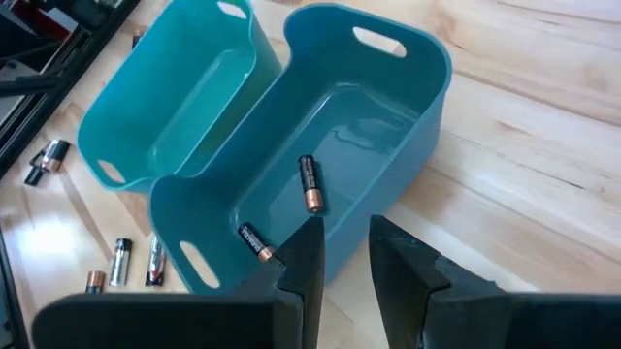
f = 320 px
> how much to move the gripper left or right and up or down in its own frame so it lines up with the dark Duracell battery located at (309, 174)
To line the gripper up with the dark Duracell battery located at (309, 174) in its own frame, it should move 1.4 cm to the left and 3.3 cm down.
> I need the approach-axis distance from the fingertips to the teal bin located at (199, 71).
30.5 cm more.
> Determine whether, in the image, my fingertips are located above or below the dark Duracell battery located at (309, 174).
In the image, the fingertips are below the dark Duracell battery located at (309, 174).
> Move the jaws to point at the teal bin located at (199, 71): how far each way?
Go 14.9 cm to the left and 4.3 cm up.
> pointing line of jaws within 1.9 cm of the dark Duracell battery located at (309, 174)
No
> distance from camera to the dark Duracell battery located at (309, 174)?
Close to 25.8 cm.
